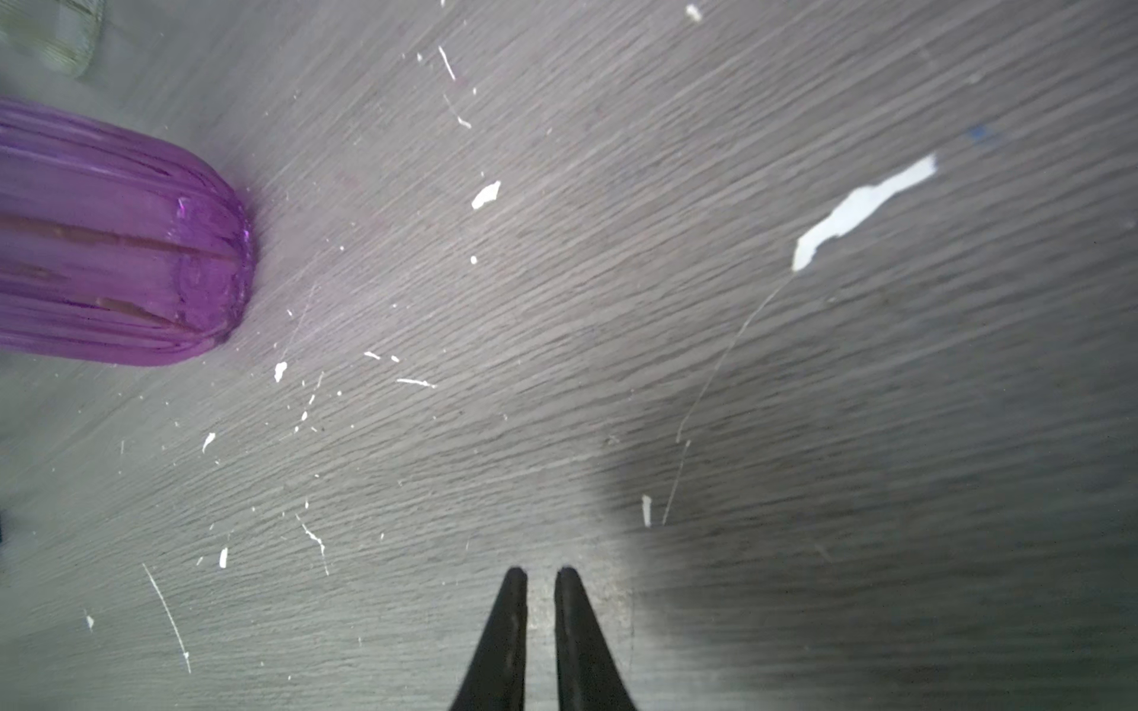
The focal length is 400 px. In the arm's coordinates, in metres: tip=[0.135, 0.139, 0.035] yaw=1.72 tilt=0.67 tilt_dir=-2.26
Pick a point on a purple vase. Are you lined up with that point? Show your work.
Purple vase: at (124, 226)
Going straight down, the gripper lands at: (593, 532)
Error right in the image ≈ -0.201 m
Error up in the image ≈ 0.109 m
Image right, in the arm's axes = (cos(yaw), sin(yaw)) = (cos(1.72), sin(1.72)) = (-0.149, 0.989)
Image up, in the arm's axes = (-sin(yaw), cos(yaw)) = (-0.989, -0.149)
Move = error right × image right + error up × image up = -0.201 × (-0.149, 0.989) + 0.109 × (-0.989, -0.149) = (-0.078, -0.215) m
Goal = tip + move = (0.135, 0.139) + (-0.078, -0.215) = (0.057, -0.076) m
Length of the move = √((-0.078)² + (-0.215)²) = 0.229 m
Lined up (within 0.02 m)? 0.229 ≥ 0.02, so no
